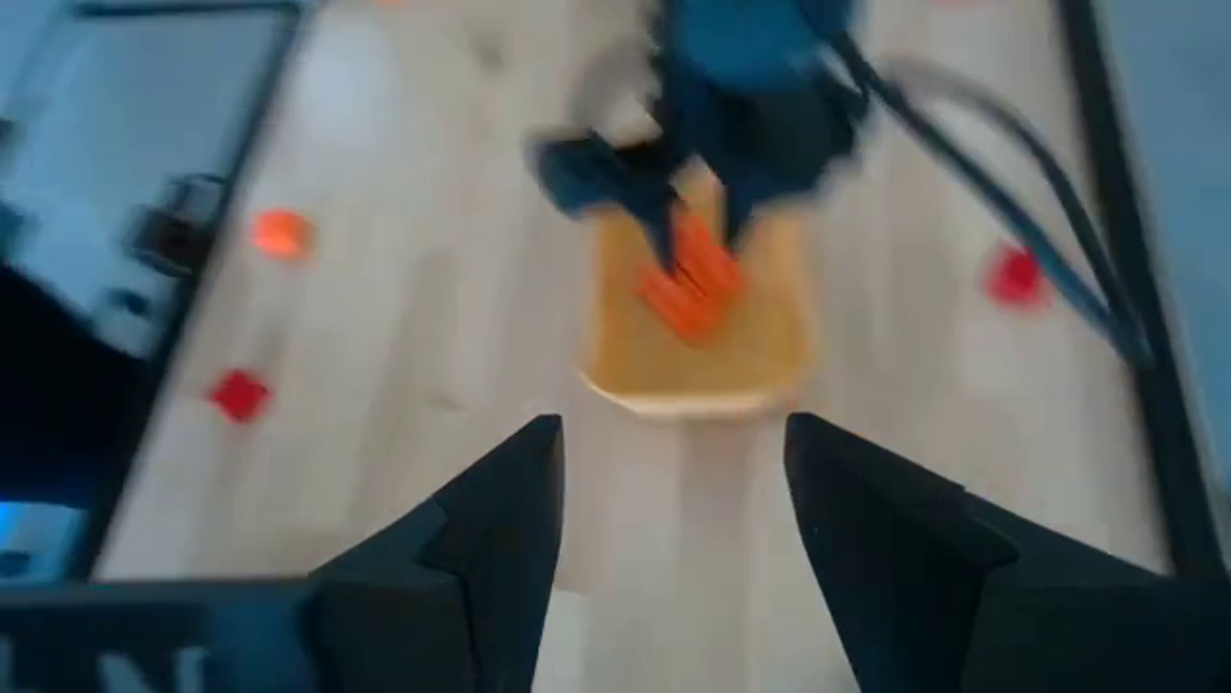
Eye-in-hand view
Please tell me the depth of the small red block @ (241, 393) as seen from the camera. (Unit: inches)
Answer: 19.1in
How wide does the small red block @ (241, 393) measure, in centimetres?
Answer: 3.9cm
